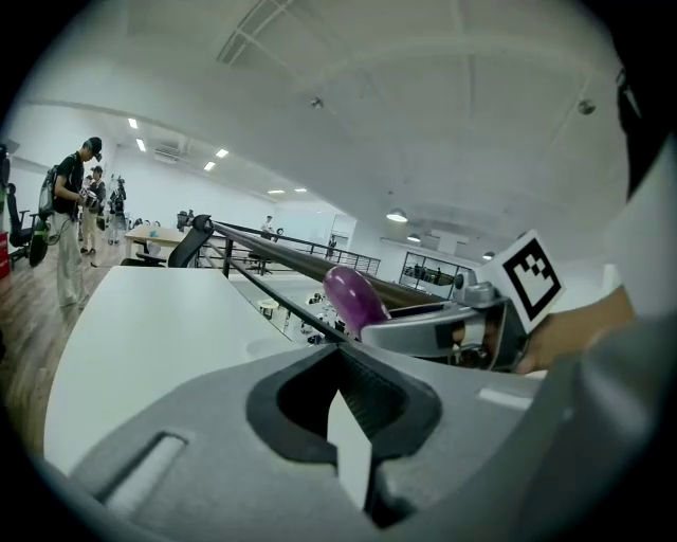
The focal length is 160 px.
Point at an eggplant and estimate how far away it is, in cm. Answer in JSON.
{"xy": [354, 300], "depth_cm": 14.4}
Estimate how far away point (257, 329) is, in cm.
46.6
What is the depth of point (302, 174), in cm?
310.1
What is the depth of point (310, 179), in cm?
331.9
